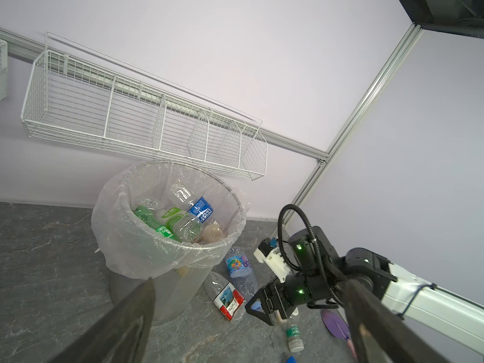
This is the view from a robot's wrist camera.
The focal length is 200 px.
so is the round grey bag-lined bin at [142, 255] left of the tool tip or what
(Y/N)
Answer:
Y
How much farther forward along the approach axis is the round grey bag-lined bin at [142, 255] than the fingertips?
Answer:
17.4 cm
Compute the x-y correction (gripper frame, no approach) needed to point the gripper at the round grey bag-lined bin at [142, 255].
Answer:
left by 15.8 cm, down by 15.7 cm
